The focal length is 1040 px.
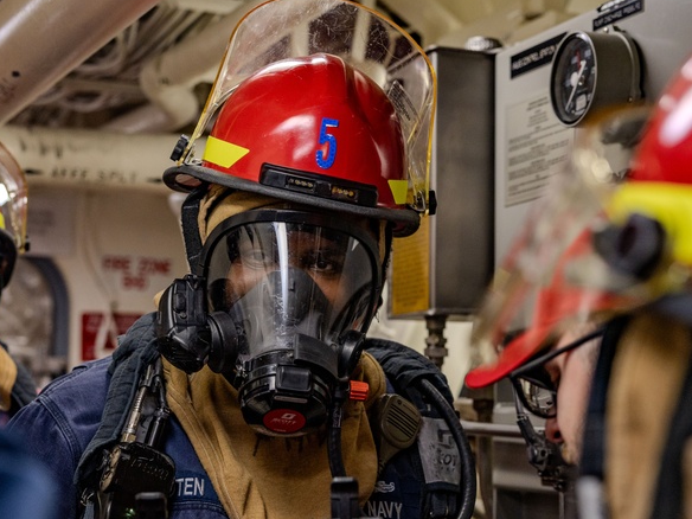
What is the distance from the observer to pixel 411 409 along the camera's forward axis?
81.6 inches

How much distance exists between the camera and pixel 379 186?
6.72ft

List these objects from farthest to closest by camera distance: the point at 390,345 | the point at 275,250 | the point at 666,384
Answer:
the point at 390,345
the point at 275,250
the point at 666,384

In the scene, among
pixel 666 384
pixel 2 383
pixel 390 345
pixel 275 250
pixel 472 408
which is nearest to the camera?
pixel 666 384

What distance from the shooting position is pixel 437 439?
2.08 m

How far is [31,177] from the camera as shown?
20.5 feet

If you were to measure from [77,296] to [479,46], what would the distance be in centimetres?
548

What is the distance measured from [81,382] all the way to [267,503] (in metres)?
0.44

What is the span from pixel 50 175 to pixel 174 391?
4.61 meters

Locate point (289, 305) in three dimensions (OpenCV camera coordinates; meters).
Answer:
(-0.10, 0.08, 1.93)

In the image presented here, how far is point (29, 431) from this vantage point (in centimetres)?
195

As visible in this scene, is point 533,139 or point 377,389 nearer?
point 377,389

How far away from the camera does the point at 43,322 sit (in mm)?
7704

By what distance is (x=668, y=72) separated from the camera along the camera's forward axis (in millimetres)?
2166

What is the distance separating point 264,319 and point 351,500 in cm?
45

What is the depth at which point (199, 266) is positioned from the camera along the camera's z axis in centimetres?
202

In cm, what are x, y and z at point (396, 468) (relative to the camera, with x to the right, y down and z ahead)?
(10, 41, 206)

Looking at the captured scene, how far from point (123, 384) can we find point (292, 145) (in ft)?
1.80

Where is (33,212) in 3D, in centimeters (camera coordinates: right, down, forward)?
(-228, -34, 764)

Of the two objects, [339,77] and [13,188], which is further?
[13,188]

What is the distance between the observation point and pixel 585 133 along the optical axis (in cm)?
100

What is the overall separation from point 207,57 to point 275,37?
2617mm
